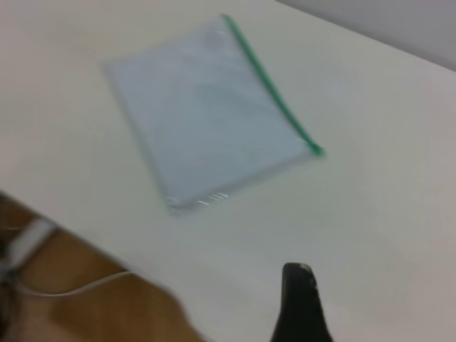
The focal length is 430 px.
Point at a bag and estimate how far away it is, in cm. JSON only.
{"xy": [207, 115], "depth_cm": 67.3}
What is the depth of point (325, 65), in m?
0.742
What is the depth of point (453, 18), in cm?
69.5
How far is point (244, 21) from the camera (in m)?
0.797
